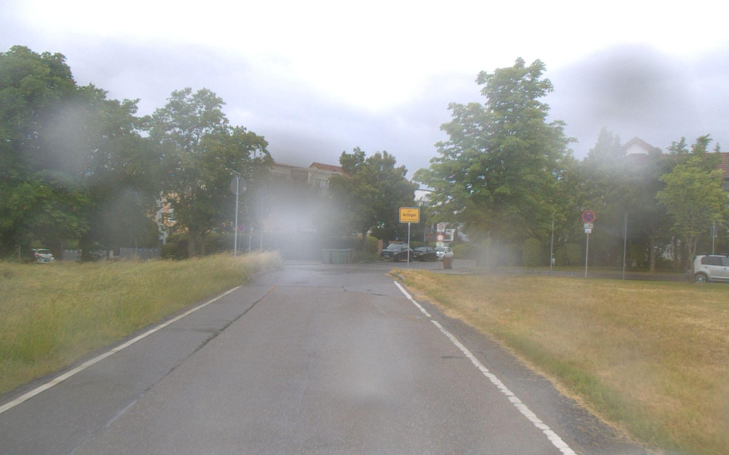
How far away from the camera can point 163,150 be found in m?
35.4

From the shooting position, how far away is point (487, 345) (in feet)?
30.5

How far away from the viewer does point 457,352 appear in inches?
339

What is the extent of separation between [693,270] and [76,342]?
1108 inches

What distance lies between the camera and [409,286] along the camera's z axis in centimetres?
1964

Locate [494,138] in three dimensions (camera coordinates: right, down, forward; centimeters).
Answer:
(630, -413, 3216)

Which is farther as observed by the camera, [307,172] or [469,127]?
[307,172]

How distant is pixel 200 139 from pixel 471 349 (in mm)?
31559

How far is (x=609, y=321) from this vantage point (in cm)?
1169

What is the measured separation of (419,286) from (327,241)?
37295 mm

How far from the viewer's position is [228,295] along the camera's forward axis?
16.1 m

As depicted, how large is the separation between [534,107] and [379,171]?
25510 millimetres

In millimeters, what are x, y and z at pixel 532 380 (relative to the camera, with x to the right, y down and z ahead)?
(1803, 1559, 7069)

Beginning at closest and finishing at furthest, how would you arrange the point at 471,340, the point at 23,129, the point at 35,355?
1. the point at 35,355
2. the point at 471,340
3. the point at 23,129

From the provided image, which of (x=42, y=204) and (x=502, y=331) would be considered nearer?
(x=502, y=331)

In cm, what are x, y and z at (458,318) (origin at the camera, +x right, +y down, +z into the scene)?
(177, 163, 1240)

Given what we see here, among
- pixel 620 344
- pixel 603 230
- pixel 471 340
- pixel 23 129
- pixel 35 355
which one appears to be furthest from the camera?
pixel 603 230

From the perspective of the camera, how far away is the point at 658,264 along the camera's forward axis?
4592 centimetres

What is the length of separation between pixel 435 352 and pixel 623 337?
3.34 meters

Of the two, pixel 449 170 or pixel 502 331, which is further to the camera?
pixel 449 170

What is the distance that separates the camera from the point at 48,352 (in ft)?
27.1

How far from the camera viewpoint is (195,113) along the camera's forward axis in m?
39.1

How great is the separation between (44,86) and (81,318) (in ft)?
82.9
